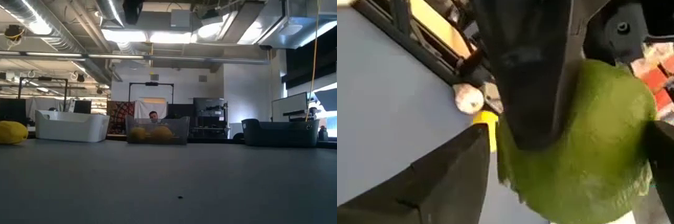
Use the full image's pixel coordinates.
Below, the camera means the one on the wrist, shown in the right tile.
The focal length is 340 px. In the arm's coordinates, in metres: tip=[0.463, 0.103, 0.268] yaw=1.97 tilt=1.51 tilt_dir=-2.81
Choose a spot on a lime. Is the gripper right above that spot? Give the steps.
Lime: at (586, 145)
Spot straight below the gripper: (563, 141)
Offset right in the image: about -0.004 m
Offset up in the image: about -0.016 m
Image right, in the arm's axes = (cos(yaw), sin(yaw)) = (cos(1.97), sin(1.97)) = (-0.389, 0.921)
Image up, in the arm's axes = (-sin(yaw), cos(yaw)) = (-0.921, -0.389)
Move = offset right * image right + offset up * image up = -0.004 * (-0.389, 0.921) + (-0.016) * (-0.921, -0.389) = (0.016, 0.003) m
New position = tip + move = (0.463, 0.103) + (0.016, 0.003) = (0.479, 0.106) m
Distance to move = sqrt(0.016^2 + 0.003^2) = 0.016 m
Lined up (within 0.02 m)? 0.016 < 0.02, so yes
